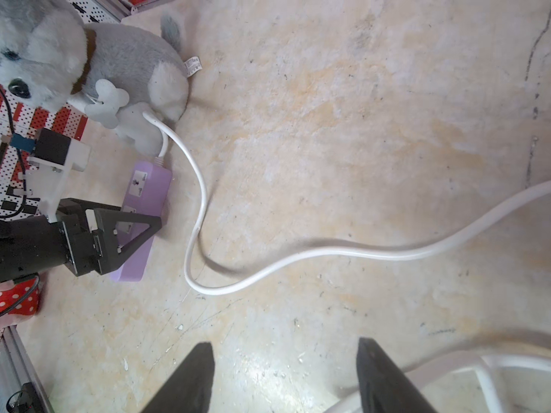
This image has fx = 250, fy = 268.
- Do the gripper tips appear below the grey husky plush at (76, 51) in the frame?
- yes
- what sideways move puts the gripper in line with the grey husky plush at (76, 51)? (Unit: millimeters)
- left 226 mm
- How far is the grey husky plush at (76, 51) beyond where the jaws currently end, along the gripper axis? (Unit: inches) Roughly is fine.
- 10 in
